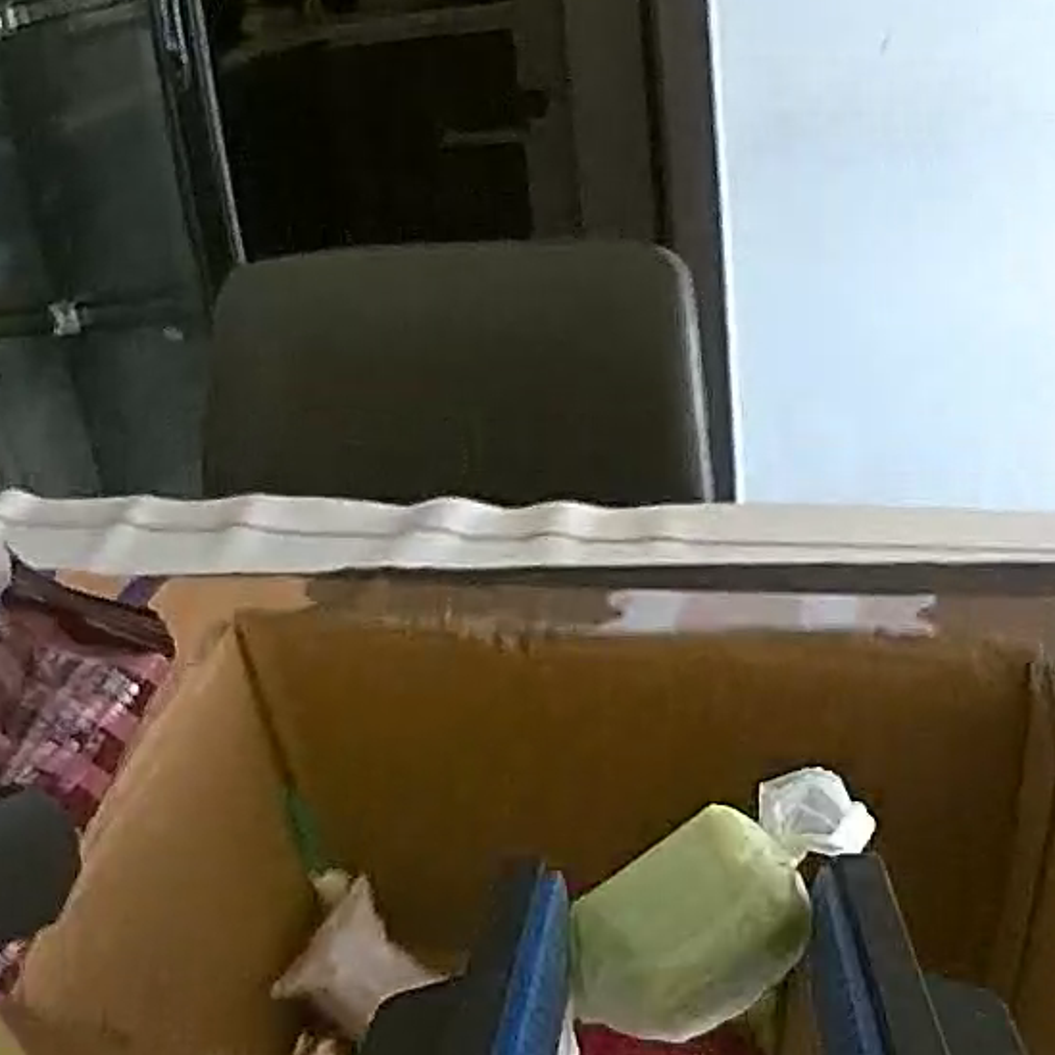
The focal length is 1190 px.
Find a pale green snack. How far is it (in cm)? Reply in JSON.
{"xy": [696, 927], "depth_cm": 11.7}
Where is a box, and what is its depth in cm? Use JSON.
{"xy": [452, 727], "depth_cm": 33.0}
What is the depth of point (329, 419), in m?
0.794
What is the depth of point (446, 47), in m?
3.127
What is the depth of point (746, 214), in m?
1.319
